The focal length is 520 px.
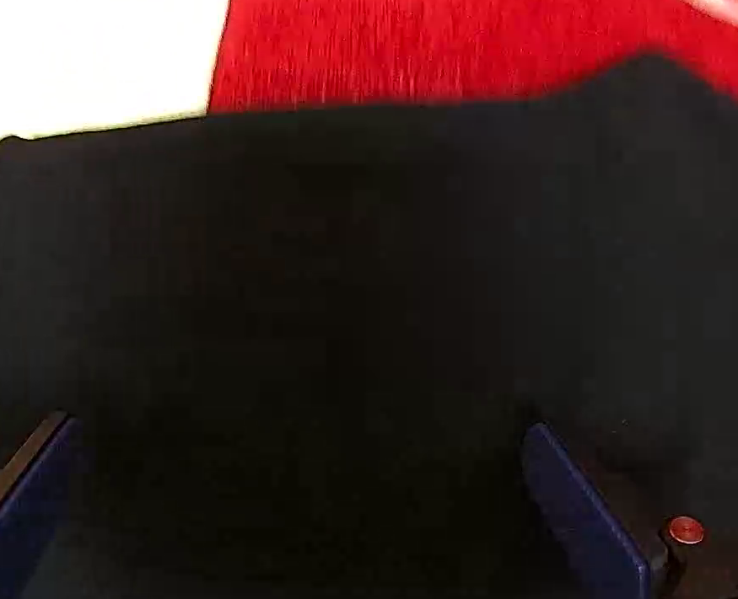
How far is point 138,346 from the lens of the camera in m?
0.13

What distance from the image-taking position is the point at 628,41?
195 mm

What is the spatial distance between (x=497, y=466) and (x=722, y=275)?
8.6 cm

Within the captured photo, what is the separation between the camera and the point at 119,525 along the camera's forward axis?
0.11 m

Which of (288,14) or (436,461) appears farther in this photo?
(288,14)

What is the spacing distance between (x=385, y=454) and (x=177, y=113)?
0.15 meters

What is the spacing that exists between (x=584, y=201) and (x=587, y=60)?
94 mm

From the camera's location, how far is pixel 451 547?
11.1cm

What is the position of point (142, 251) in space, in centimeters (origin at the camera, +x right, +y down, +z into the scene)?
(-6.2, -1.3, 13.4)

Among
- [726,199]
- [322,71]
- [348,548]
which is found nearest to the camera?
[348,548]

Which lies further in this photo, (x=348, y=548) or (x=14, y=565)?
(x=348, y=548)

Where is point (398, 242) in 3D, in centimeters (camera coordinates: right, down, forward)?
(0.8, -1.5, 13.4)

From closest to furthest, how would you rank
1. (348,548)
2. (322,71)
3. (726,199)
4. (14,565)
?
(14,565) < (348,548) < (726,199) < (322,71)

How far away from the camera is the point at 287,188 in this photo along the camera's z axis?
0.458ft

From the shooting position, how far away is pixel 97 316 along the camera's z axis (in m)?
0.13

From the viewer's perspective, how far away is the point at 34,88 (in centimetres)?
18.9

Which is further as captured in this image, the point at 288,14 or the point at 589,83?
the point at 288,14

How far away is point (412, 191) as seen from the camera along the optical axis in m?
0.14

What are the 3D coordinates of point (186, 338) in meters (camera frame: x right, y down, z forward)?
(-0.046, 0.010, 0.126)

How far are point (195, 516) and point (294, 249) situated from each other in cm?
7.2

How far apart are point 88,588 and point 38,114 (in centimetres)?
18.9

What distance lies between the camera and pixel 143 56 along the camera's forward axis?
196 millimetres

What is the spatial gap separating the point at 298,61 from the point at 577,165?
117 millimetres
